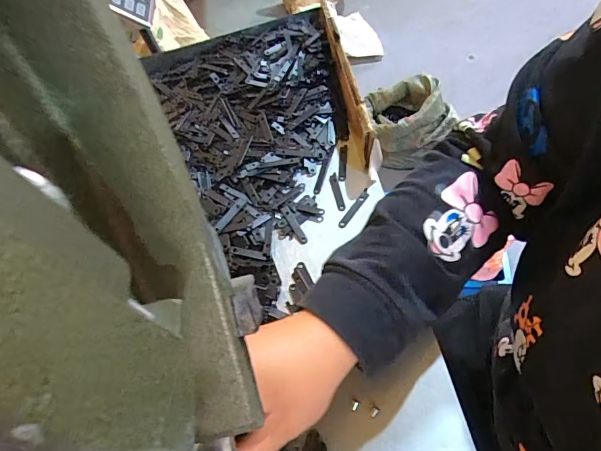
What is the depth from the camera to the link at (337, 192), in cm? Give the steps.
Edge pixels: (331, 175), (342, 211)
True size parallel to the image plane ≈ 4.2 cm
Apparent size = √((342 - 331)² + (211 - 175)²) = 38 px
Focal length ≈ 400 px
Distance = focal length × true size / apparent size = 400 × 4.2 / 38 = 44.2 cm
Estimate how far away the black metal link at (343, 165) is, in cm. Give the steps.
Edge pixels: (343, 145), (342, 181)
True size parallel to the image plane ≈ 4.2 cm
Apparent size = √((343 - 342)² + (181 - 145)²) = 36 px
Distance = focal length × true size / apparent size = 400 × 4.2 / 36 = 46.7 cm
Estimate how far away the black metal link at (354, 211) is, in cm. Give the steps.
Edge pixels: (367, 191), (339, 227)
True size parallel to the image plane ≈ 4.9 cm
Apparent size = √((367 - 339)² + (227 - 191)²) = 46 px
Distance = focal length × true size / apparent size = 400 × 4.9 / 46 = 42.6 cm
